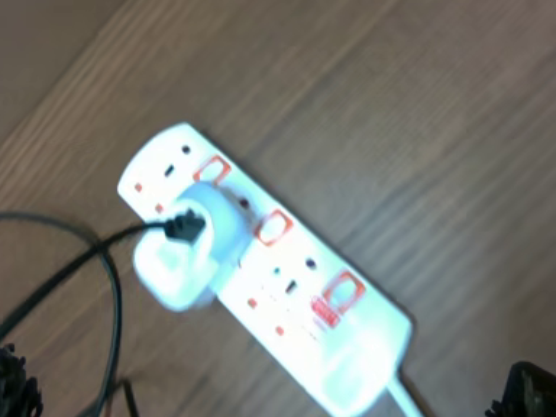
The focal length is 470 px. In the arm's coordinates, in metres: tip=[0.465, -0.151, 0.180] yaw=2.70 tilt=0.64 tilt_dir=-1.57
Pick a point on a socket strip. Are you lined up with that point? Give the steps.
Socket strip: at (327, 323)
Spot straight below the gripper: (371, 322)
Gap right in the image ≈ -0.023 m
Gap up in the image ≈ -0.002 m
Image right, in the arm's axes = (cos(yaw), sin(yaw)) = (cos(2.70), sin(2.70)) = (-0.904, 0.427)
Image up, in the arm's axes = (-sin(yaw), cos(yaw)) = (-0.427, -0.904)
Move = gap right × image right + gap up × image up = -0.023 × (-0.904, 0.427) + (-0.002) × (-0.427, -0.904) = (0.022, -0.008) m
Goal = tip + move = (0.465, -0.151) + (0.022, -0.008) = (0.487, -0.159) m
Length of the move = √(0.022² + (-0.008)²) = 0.023 m
Lined up (within 0.02 m)? 0.023 ≥ 0.02, so no
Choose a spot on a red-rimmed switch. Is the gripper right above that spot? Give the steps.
Red-rimmed switch: at (275, 223)
Spot straight below the gripper: (371, 322)
Gap right in the image ≈ -0.055 m
Gap up in the image ≈ 0.054 m
Image right, in the arm's axes = (cos(yaw), sin(yaw)) = (cos(2.70), sin(2.70)) = (-0.904, 0.427)
Image up, in the arm's axes = (-sin(yaw), cos(yaw)) = (-0.427, -0.904)
Move = gap right × image right + gap up × image up = -0.055 × (-0.904, 0.427) + 0.054 × (-0.427, -0.904) = (0.027, -0.072) m
Goal = tip + move = (0.465, -0.151) + (0.027, -0.072) = (0.492, -0.223) m
Length of the move = √(0.027² + (-0.072)²) = 0.077 m
Lined up (within 0.02 m)? 0.077 ≥ 0.02, so no
